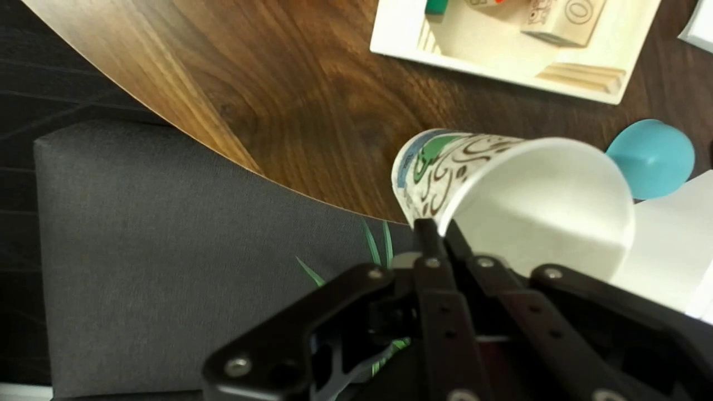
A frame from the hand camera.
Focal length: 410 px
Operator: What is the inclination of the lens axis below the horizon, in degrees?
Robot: 64 degrees
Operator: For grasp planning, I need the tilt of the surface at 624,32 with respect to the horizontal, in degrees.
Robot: 88 degrees
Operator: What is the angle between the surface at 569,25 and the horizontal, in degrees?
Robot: 6 degrees
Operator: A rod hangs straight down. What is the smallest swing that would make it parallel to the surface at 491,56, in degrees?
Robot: 89 degrees
